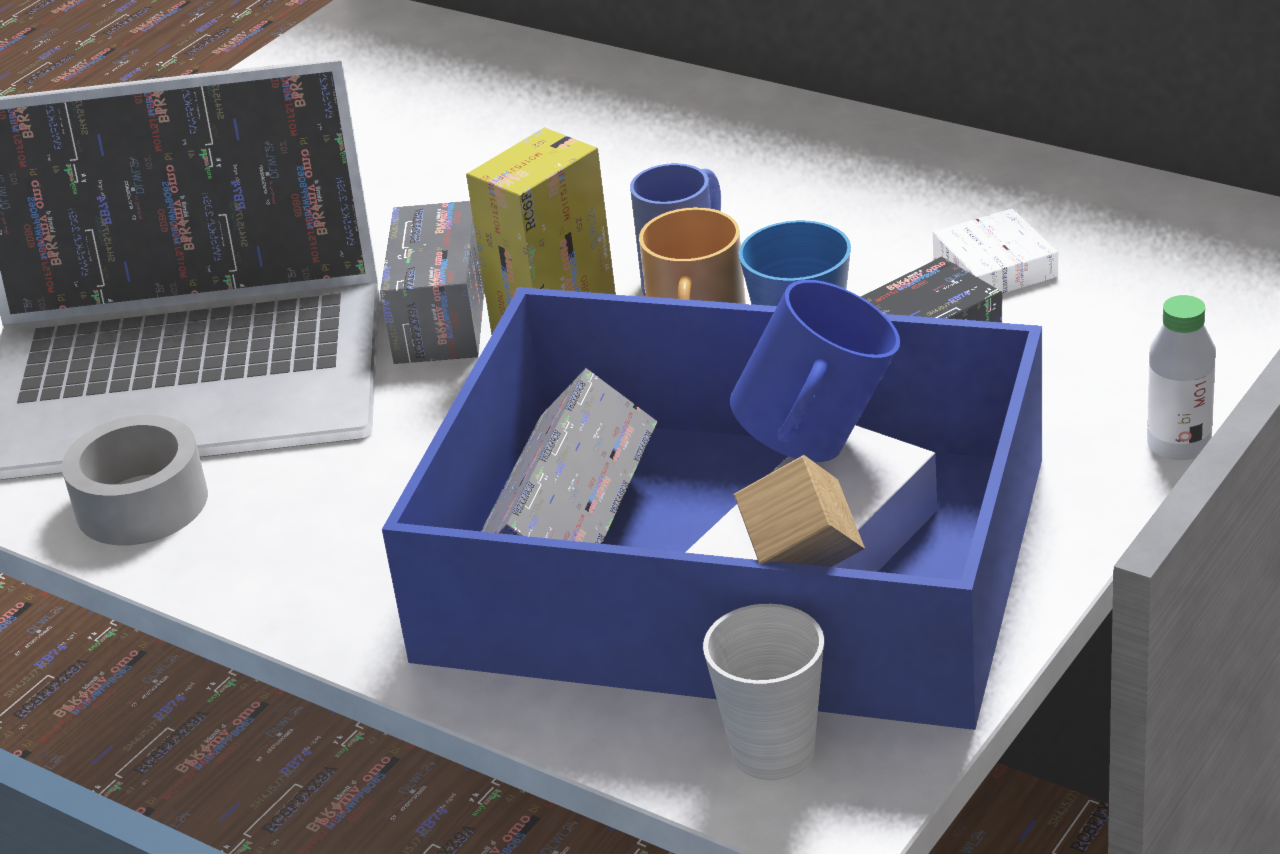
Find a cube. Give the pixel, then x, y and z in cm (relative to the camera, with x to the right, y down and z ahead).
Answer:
(799, 516), at (10.3, 5.8, 160.3)

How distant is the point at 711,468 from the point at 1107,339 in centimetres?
34.6

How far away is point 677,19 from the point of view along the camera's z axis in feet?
7.90

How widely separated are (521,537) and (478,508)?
7.35 inches

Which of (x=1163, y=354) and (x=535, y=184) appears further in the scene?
(x=535, y=184)

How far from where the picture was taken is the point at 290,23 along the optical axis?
4393mm

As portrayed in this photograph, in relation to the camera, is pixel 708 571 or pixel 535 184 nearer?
pixel 708 571

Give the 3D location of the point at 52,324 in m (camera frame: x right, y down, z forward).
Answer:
(-0.503, -0.088, 2.133)

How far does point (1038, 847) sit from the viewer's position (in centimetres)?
262.5

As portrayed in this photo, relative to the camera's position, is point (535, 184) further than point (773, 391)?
Yes

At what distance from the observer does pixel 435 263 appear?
203.7cm

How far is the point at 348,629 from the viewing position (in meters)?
1.78

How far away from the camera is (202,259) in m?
2.12

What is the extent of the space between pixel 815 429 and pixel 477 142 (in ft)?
2.32

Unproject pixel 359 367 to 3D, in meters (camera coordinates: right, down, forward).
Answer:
(-0.229, -0.049, 2.034)

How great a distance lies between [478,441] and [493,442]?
0.03 metres

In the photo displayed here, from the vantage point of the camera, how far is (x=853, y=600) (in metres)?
1.60

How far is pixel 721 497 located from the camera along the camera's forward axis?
1.86 meters
